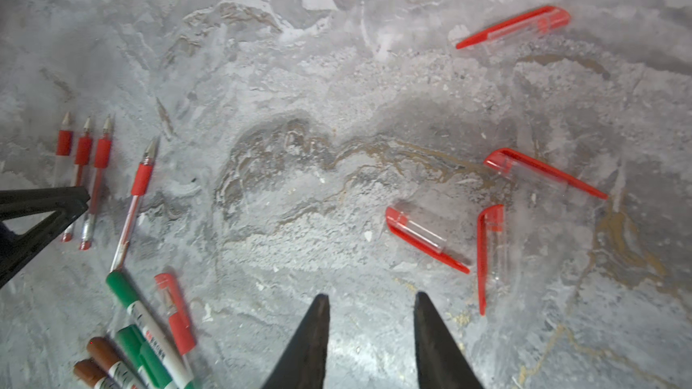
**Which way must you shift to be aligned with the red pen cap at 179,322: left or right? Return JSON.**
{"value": "left"}

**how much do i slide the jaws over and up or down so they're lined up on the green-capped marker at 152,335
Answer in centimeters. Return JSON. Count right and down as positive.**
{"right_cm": -18.9, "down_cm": 14.4}

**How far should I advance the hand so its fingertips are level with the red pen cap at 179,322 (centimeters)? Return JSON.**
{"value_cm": 7.7}

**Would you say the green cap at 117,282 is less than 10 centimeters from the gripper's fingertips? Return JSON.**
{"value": false}

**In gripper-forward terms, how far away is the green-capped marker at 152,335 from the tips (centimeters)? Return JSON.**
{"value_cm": 7.8}

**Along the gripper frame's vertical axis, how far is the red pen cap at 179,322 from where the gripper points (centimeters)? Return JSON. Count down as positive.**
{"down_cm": 12.6}

